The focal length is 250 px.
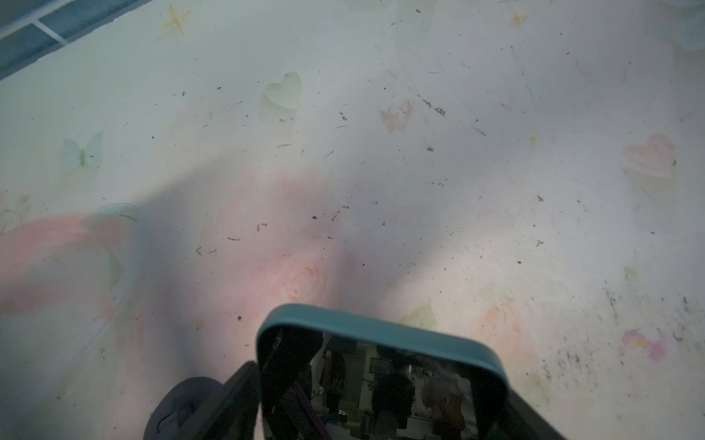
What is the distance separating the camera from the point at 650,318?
175mm

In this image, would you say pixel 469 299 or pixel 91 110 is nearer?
pixel 469 299

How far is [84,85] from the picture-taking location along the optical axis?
0.790ft

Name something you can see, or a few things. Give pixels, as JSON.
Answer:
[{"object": "phone", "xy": [381, 380]}]

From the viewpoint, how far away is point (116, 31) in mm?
246

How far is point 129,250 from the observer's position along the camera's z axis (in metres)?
0.213

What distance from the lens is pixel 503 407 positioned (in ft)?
0.226

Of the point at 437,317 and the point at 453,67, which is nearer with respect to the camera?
the point at 437,317

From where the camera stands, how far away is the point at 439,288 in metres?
0.187

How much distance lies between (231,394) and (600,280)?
0.240 meters

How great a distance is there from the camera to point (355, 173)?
204 mm

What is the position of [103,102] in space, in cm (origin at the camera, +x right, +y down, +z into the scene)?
(-24.2, -11.4, 23.6)

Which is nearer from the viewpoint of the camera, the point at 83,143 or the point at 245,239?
the point at 245,239

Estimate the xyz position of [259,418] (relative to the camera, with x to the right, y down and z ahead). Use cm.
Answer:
(-5.9, 10.4, 14.6)

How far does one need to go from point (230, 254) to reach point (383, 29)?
0.229 m

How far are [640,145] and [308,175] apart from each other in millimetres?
261

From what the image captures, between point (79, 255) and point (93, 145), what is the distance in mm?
95

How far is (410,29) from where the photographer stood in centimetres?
22.1
